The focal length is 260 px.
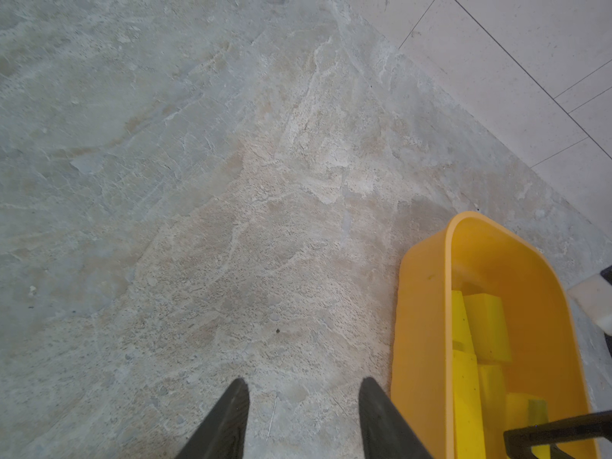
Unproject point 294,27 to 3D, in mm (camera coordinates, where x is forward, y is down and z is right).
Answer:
(302, -215, -14)

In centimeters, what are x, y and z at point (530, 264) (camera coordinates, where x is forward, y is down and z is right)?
(24.8, 3.3, 21.8)

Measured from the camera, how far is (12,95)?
163 mm

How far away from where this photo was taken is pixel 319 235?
0.225 m

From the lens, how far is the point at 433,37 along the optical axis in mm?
384

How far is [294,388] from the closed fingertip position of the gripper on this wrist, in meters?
0.095

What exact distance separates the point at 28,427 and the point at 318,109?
11.73 inches

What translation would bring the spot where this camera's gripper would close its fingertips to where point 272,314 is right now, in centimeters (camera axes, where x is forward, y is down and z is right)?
(9.2, 0.4, -2.5)

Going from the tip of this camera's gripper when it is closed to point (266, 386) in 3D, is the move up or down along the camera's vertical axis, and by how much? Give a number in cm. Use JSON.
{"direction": "down", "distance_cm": 4.3}

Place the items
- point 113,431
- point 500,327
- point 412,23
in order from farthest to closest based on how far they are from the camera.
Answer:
1. point 412,23
2. point 500,327
3. point 113,431

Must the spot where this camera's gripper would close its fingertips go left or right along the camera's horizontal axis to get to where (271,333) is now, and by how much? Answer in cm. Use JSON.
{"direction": "left", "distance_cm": 2.5}

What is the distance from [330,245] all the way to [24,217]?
0.653 feet

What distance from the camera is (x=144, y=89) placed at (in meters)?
0.201

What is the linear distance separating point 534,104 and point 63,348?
0.608 m

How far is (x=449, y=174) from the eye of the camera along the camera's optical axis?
0.342 meters

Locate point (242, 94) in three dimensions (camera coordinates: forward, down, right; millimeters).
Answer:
(239, -115, -58)

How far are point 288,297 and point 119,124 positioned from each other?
168mm

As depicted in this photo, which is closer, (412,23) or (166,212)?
(166,212)

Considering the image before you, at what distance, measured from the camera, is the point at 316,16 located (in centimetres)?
32.7

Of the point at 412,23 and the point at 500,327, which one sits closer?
the point at 500,327

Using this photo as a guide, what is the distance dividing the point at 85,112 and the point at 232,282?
14.7 centimetres

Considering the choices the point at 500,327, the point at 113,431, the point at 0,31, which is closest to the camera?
the point at 113,431

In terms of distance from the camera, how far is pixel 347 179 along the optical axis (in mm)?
260

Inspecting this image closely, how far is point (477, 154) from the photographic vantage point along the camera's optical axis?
1.287ft

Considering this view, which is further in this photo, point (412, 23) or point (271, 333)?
point (412, 23)

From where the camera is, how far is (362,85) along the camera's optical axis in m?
0.322

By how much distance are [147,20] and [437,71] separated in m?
0.392
